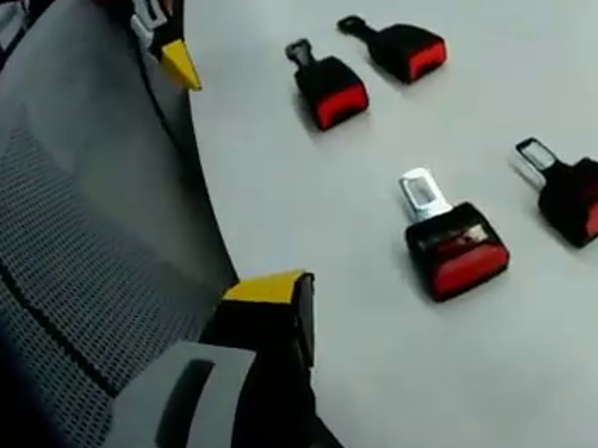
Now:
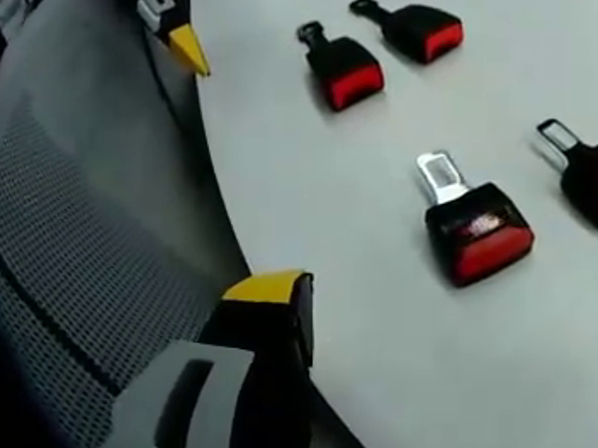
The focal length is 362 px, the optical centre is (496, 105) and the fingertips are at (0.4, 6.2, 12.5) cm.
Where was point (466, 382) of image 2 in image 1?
[444, 392]
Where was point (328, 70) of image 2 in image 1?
[315, 90]
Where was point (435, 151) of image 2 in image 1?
[417, 170]
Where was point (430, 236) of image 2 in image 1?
[410, 254]
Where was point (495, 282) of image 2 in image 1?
[472, 298]
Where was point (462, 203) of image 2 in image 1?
[440, 222]
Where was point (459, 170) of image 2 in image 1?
[440, 189]
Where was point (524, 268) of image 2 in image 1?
[500, 285]
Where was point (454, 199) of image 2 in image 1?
[432, 217]
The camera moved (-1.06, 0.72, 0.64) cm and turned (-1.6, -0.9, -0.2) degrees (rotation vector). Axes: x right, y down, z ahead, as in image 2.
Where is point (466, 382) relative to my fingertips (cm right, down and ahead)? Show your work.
Same point in image 1: (444, 392)
Lens distortion: too large to triangulate
Depth ~ 14.8 cm
Right of the camera ~ -1.6 cm
Down from the camera ~ 14.5 cm
Offset = (right, down, depth) - fingertips = (-1.6, 14.5, 14.8) - (0.4, 6.2, 12.5) = (-2.0, 8.3, 2.3) cm
Would the fingertips close on that exact spot? no
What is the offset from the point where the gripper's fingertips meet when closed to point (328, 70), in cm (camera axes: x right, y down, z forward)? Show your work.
Same point in image 1: (315, 90)
Lens distortion: too large to triangulate
Depth ~ 26.5 cm
Right of the camera ~ -13.4 cm
Down from the camera ~ -2.8 cm
Offset = (right, down, depth) - fingertips = (-13.4, -2.8, 26.5) - (0.4, 6.2, 12.5) = (-13.8, -9.0, 14.0) cm
Would the fingertips close on that exact spot? no
